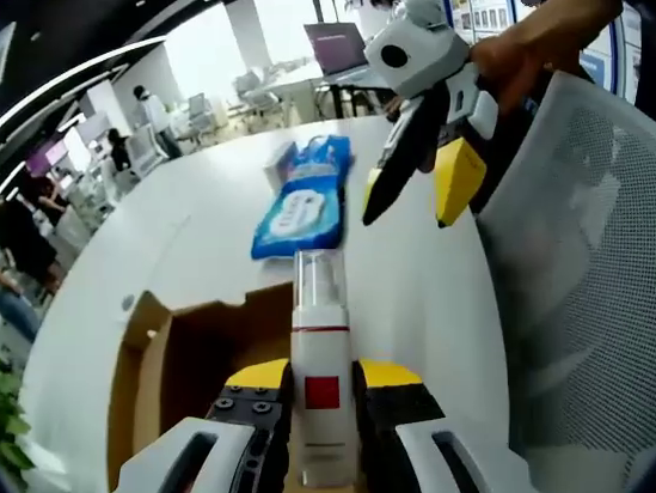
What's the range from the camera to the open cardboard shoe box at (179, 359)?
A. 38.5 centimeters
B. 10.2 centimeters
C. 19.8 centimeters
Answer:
C.
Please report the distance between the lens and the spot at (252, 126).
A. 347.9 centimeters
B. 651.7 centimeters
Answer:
A.
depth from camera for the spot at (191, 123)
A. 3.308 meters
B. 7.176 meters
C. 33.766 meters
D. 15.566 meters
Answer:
A.
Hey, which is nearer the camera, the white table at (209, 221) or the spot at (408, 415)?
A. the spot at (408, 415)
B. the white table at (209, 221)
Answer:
A.
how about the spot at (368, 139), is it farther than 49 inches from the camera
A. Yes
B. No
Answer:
B.
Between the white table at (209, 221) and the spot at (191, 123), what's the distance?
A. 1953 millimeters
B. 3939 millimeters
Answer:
B.
